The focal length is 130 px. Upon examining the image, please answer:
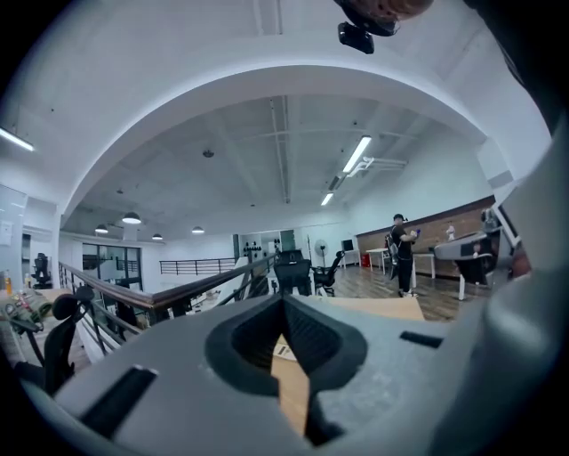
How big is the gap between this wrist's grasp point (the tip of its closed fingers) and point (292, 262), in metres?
1.676

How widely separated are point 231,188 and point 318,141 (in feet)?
10.393

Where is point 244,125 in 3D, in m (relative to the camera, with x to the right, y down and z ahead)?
(-0.719, -1.962, 2.137)

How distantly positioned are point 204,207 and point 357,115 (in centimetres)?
609.0

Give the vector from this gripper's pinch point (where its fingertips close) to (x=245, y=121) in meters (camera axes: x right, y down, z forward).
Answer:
(-0.693, -2.034, 1.951)

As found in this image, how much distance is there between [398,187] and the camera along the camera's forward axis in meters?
2.891

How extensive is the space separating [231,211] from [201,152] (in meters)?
3.070

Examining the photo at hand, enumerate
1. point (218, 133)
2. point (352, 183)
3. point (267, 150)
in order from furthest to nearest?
1. point (352, 183)
2. point (267, 150)
3. point (218, 133)

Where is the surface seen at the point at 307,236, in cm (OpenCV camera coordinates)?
(97.5, 34.1, 526.7)

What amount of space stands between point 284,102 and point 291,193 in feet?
11.629

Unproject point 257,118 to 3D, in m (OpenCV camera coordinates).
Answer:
(-0.462, -2.010, 2.022)

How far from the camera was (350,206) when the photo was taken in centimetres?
559.4

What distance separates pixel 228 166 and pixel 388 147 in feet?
13.578

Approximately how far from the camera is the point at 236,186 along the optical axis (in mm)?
4314

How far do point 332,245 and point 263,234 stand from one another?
9.156 ft

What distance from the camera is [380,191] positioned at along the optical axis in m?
3.683

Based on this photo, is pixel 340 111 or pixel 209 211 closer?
pixel 340 111

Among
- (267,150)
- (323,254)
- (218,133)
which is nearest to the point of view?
(218,133)

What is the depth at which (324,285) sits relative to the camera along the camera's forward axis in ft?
8.875

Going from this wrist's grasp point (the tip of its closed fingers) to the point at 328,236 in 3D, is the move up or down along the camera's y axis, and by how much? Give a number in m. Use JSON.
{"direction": "down", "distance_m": 0.294}

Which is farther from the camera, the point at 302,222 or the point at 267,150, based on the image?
the point at 302,222

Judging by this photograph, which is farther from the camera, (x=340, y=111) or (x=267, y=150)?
(x=267, y=150)

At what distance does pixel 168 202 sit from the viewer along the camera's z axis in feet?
14.240

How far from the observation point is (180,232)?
516.2cm

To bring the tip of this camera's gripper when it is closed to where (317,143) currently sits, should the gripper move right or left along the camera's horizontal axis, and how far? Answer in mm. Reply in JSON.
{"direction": "right", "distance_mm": 808}

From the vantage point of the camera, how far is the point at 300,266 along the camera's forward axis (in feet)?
5.834

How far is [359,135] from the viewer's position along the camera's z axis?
2415 millimetres
